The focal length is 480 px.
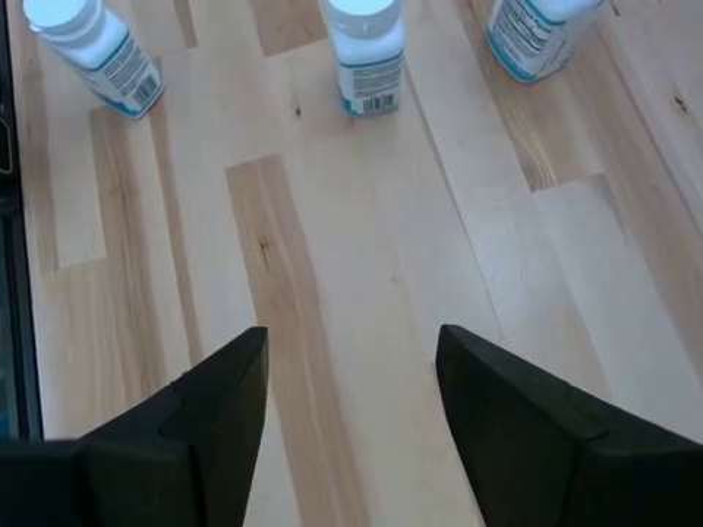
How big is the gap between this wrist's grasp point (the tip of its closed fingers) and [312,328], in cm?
16.8

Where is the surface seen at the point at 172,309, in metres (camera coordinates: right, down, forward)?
(-0.109, 0.028, 0.282)

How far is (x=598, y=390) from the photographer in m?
0.260

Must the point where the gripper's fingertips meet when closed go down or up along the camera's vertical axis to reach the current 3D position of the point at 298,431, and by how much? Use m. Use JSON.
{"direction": "down", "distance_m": 0.073}

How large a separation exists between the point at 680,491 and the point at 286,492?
9.40 inches

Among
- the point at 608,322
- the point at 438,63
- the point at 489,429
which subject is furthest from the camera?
the point at 438,63

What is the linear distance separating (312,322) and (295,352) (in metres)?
0.020

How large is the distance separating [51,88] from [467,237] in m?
0.310

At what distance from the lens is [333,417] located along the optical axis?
26.2 cm

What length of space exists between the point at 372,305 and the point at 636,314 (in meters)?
0.141

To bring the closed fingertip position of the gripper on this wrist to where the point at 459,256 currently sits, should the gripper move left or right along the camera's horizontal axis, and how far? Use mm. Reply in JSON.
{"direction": "right", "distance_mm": 60}

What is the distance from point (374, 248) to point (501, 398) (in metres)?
0.210

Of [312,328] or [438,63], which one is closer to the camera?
[312,328]

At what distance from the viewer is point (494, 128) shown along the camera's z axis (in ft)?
0.994

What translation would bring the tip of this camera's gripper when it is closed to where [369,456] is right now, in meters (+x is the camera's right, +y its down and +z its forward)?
(0.008, 0.084, 0.146)

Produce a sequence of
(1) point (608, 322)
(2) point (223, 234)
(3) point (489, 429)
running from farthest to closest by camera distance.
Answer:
(2) point (223, 234), (1) point (608, 322), (3) point (489, 429)

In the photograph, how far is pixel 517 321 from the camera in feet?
0.891

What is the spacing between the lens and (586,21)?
268mm

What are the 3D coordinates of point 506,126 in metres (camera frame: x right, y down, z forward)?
(0.094, -0.084, 0.303)

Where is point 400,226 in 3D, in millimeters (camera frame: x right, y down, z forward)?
(28, -22, 289)

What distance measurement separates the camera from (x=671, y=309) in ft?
0.885

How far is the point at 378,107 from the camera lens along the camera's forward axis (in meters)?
0.300

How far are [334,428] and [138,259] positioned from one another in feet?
0.520

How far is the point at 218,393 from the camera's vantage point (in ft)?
0.233

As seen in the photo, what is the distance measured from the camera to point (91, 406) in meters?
0.269

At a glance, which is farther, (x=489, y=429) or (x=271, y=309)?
(x=271, y=309)
